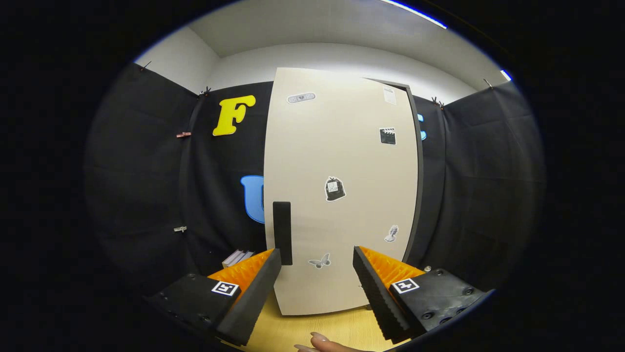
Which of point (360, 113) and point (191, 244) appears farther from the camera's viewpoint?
point (191, 244)

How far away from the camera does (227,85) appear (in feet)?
3.051

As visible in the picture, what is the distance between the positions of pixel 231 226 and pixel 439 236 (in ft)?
4.758

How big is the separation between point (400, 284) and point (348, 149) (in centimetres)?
30.3

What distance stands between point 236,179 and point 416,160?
88.9 cm

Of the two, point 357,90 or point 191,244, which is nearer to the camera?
point 357,90

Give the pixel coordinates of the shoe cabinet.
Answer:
[342, 162]

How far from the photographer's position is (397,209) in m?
0.354

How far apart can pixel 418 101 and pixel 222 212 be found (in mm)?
1644

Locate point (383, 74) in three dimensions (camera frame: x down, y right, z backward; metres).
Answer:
(-0.991, 0.543, -0.914)

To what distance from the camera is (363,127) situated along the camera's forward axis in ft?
1.098

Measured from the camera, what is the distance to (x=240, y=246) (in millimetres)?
828

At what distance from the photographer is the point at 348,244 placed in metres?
0.337

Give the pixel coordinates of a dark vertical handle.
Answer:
[282,232]

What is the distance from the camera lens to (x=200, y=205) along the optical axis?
0.816 metres

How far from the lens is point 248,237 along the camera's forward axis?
2.747ft

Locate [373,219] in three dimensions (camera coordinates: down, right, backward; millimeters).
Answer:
(98, 133, -347)

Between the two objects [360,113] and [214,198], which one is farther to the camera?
[214,198]

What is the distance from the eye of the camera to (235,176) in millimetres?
865
